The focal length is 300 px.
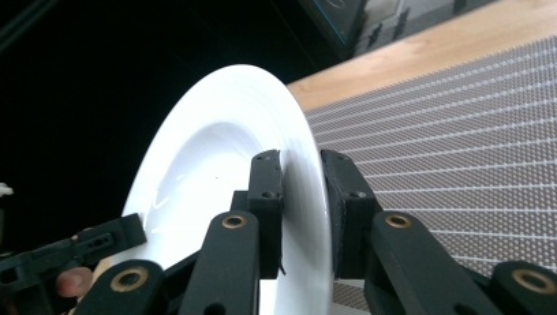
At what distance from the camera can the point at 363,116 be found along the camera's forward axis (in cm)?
24.8

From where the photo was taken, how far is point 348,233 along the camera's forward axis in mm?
75

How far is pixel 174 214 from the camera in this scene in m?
0.215

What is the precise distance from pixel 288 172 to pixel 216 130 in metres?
0.101

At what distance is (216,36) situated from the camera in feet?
4.233

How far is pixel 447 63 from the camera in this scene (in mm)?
220

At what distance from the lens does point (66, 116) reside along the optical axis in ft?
3.341

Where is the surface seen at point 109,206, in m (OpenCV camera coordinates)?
(-0.651, 0.190, 1.132)

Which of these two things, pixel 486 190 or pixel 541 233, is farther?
pixel 486 190

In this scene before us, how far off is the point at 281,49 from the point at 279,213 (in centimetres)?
132.1

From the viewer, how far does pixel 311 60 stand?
1.334 meters

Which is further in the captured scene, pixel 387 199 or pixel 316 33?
pixel 316 33

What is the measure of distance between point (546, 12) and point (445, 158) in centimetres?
11.5

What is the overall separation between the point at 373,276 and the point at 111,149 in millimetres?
1246

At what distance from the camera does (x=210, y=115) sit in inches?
7.23

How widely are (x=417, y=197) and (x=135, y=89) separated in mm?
1221

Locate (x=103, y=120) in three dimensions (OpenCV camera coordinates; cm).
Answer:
(-65.7, -13.8, 109.7)

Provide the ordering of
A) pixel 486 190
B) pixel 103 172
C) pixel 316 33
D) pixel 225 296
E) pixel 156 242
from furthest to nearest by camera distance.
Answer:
pixel 316 33, pixel 103 172, pixel 156 242, pixel 486 190, pixel 225 296

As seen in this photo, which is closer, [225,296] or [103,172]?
[225,296]

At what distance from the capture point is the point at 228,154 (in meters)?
0.185

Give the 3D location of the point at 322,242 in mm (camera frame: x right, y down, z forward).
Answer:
(12, 22, 77)

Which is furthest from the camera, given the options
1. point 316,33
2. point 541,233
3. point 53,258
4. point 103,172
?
point 316,33

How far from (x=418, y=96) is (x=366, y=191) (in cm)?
17.4
